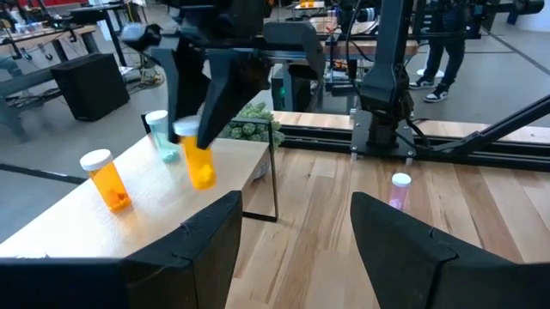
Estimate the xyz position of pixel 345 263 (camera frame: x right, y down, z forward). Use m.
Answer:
(0.093, 0.145, 0.379)

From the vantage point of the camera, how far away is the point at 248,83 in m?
0.220

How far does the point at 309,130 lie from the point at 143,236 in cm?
46.9

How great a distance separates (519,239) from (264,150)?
1.239 ft

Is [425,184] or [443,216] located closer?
[443,216]

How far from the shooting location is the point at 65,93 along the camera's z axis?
111.87 inches

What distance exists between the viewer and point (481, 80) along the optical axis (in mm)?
3021

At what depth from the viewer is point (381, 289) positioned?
0.084 meters

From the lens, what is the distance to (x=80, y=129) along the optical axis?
2829 mm

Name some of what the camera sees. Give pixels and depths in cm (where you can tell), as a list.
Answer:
- orange bottle [198, 156]
- shelf [155, 193]: 30.6 cm

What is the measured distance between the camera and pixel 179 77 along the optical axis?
21.3 cm

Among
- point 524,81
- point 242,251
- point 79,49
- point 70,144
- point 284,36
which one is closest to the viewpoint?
point 284,36

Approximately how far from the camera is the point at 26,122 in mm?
3082

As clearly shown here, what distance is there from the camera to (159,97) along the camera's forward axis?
3.388 metres

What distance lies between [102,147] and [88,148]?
138 mm

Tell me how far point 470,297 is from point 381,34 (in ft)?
1.681

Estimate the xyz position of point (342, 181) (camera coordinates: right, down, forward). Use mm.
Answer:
(123, 46, 523)

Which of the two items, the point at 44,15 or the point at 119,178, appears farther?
the point at 44,15
